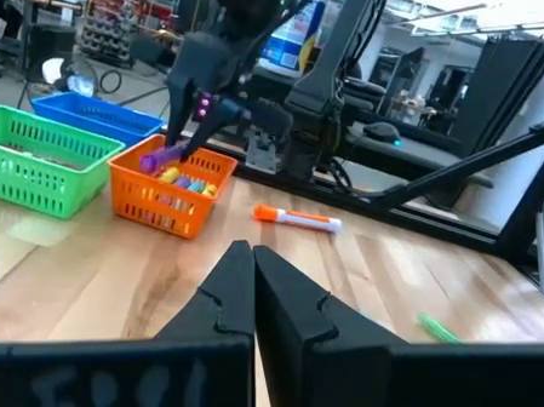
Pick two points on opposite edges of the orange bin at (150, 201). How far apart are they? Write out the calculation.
True span ≈ 10.4 cm
Edges: (110, 165), (215, 200)
Span in the image = √((215 − 110)² + (200 − 165)²) = 111 px
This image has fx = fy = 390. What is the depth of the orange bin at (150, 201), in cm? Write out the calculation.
Distance from the camera = focal length × true span / span in the image = 390 × 10.4 / 111 = 36.5 cm
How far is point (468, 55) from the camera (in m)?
3.821
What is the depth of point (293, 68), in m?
0.887
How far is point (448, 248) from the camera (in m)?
0.589
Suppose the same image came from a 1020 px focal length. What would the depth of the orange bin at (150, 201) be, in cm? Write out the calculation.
Distance from the camera = focal length × true span / span in the image = 1020 × 10.4 / 111 = 95.6 cm
